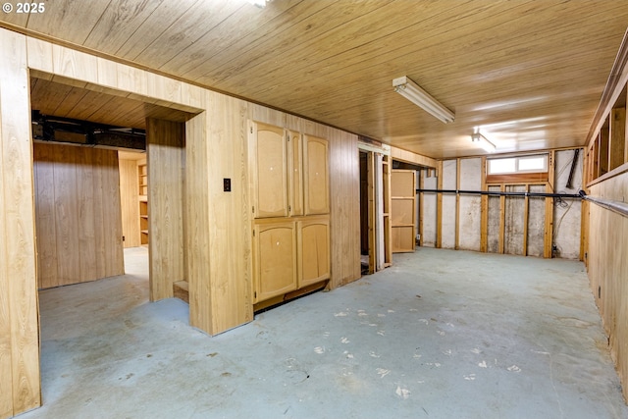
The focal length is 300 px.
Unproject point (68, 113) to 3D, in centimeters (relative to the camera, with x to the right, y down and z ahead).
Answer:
(-300, -117, 365)

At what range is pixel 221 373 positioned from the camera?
2.11 meters

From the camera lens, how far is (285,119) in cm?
338

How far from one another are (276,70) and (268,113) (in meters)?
0.90

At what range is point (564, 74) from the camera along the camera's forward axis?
94.2 inches

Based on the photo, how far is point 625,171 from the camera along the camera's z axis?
2.04m

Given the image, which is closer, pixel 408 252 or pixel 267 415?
pixel 267 415

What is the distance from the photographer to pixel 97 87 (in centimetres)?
209

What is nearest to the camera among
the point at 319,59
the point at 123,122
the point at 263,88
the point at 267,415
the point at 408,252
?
the point at 267,415

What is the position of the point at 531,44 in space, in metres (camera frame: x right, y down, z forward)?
(1.41, -1.07, 1.94)

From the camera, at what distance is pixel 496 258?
6012mm

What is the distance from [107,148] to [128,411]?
13.3 ft

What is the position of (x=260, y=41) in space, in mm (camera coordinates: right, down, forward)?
(-337, -1058, 1886)

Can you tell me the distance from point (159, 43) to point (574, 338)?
3.97m

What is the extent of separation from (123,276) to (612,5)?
6.03 m

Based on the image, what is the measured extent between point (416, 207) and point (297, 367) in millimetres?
6317

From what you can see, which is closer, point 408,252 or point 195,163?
point 195,163

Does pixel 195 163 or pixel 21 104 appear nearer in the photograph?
pixel 21 104

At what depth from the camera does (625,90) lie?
2.32 metres

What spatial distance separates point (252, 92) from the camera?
2793 millimetres

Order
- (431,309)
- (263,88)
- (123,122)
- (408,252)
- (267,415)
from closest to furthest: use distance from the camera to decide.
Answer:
(267,415) → (263,88) → (431,309) → (123,122) → (408,252)

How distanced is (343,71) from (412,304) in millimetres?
2613

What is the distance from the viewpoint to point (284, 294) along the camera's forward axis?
11.3ft
